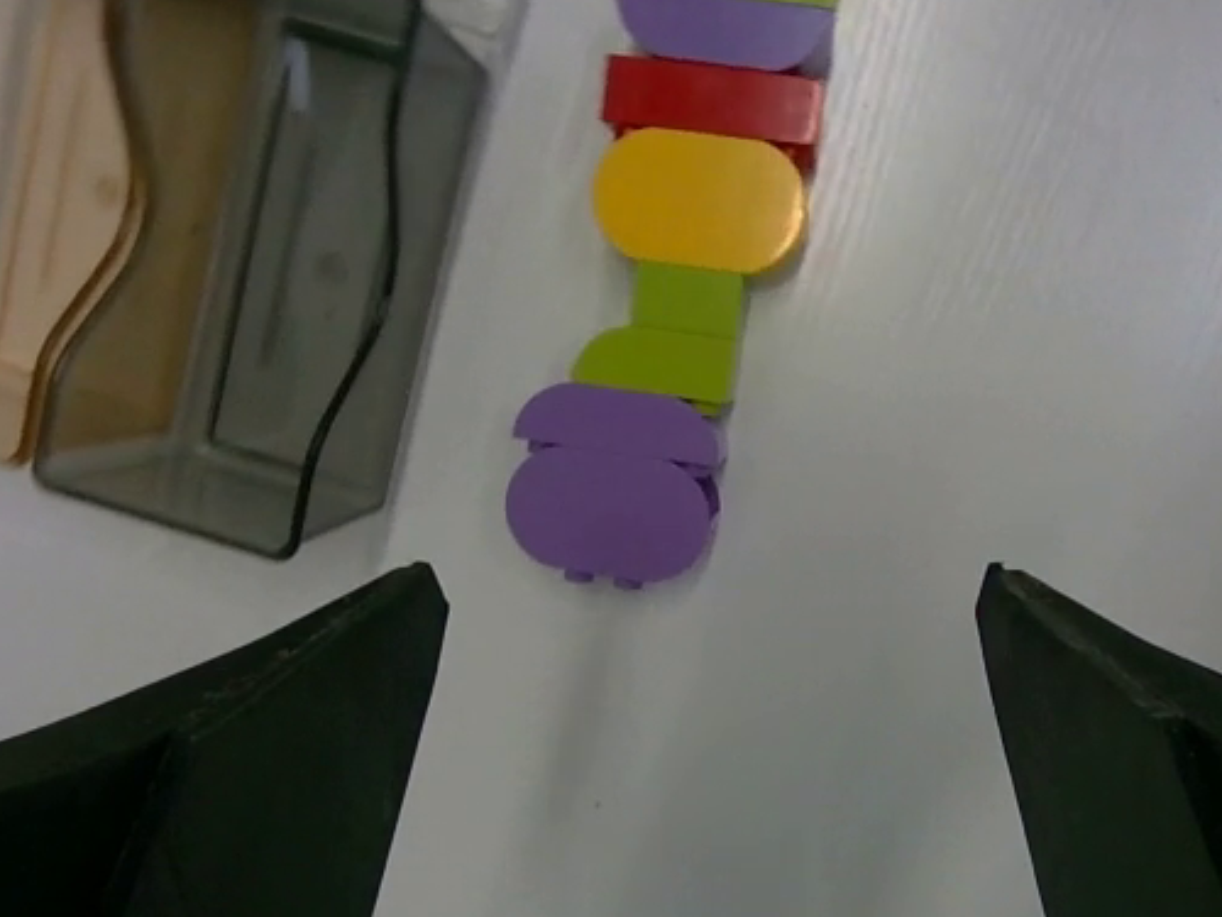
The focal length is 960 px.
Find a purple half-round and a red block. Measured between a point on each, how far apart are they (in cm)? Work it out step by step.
Purple half-round: at (673, 20), depth ≈ 27.3 cm
Red block: at (651, 94), depth ≈ 27.6 cm
Difference across the image ≈ 2.1 cm
Depth difference = 27.6 − 27.3 = 0.3 cm
Straight-line distance = √(difference across the image² + depth difference²) = √(2.1² + 0.3²) = 2.1 cm
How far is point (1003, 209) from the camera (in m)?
0.300
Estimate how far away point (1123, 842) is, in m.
0.095
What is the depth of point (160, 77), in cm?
27.1
